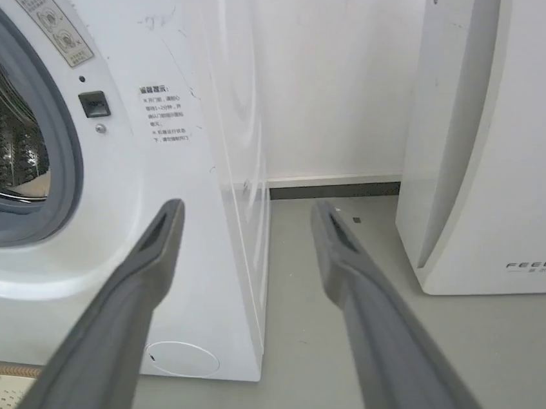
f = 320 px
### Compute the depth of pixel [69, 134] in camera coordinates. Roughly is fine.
Roughly 0.27 m.

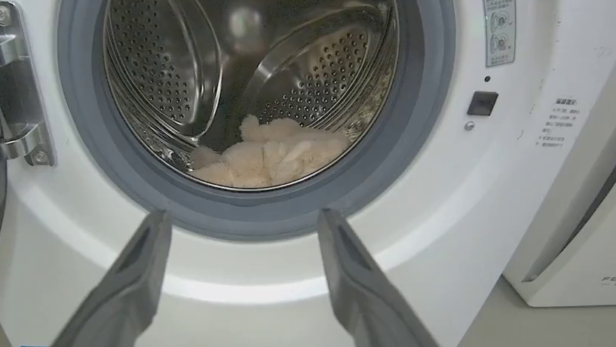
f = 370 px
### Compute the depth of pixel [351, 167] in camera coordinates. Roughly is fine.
Roughly 0.43 m.

